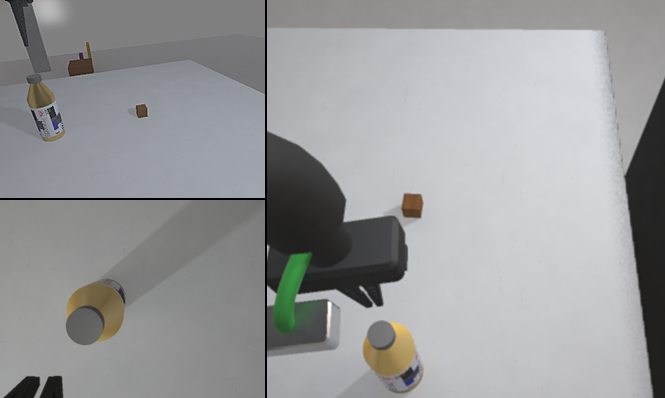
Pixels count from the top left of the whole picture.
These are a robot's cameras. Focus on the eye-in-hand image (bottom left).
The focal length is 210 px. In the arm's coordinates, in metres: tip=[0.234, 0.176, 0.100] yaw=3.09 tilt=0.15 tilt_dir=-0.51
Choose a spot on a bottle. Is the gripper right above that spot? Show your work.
Bottle: pixel (90, 318)
Going straight down, the gripper lands at: (77, 336)
Error right in the image: about 0.011 m
Error up in the image: about 0.016 m
Image right, in the arm's axes = (cos(yaw), sin(yaw)) = (cos(3.09), sin(3.09)) = (-0.999, 0.052)
Image up, in the arm's axes = (-sin(yaw), cos(yaw)) = (-0.052, -0.999)
Move = error right * image right + error up * image up = 0.011 * (-0.999, 0.052) + 0.016 * (-0.052, -0.999) = (-0.012, -0.015) m
Target = tip + move = (0.234, 0.176) + (-0.012, -0.015) = (0.222, 0.161) m
Length of the move = sqrt((-0.012)^2 + (-0.015)^2) = 0.019 m
Lined up (within 0.02 m)? 0.019 < 0.02, so yes
